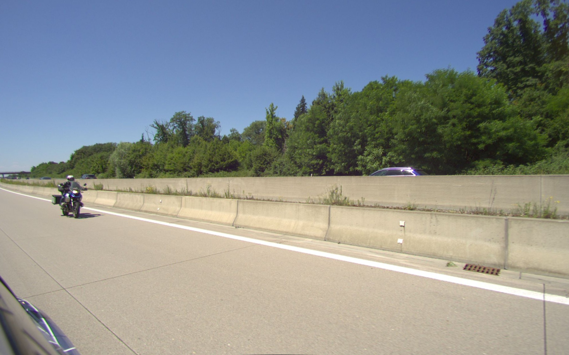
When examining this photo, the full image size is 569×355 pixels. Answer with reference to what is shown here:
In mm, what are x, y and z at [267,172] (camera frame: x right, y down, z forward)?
(-1791, -556, 41727)

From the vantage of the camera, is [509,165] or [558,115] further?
[558,115]

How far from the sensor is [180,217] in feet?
37.9

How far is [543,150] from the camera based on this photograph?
2657 cm

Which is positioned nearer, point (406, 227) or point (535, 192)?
point (406, 227)

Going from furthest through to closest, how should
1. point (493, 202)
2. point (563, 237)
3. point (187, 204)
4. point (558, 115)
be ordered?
1. point (558, 115)
2. point (187, 204)
3. point (493, 202)
4. point (563, 237)

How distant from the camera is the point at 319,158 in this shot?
122 ft

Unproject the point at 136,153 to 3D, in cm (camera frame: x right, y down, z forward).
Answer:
(-3697, -576, 7605)

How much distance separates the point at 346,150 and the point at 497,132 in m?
13.3

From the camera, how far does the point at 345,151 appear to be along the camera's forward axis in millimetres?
32429

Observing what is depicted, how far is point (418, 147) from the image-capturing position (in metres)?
27.3

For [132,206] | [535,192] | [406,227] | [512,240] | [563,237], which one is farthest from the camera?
[132,206]

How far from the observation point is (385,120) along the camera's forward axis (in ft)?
96.3

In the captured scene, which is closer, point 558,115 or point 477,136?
point 477,136

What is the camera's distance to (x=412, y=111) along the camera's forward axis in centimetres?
2839

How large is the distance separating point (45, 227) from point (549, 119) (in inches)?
1630

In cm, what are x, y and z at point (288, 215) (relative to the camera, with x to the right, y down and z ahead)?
(22, 106, 816)

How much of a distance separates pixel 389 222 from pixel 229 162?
47.4m

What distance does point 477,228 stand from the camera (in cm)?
527

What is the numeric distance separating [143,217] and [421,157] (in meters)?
26.8

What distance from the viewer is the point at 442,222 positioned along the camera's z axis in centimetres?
564

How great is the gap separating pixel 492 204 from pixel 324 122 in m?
31.3

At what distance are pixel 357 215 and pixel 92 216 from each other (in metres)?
11.3
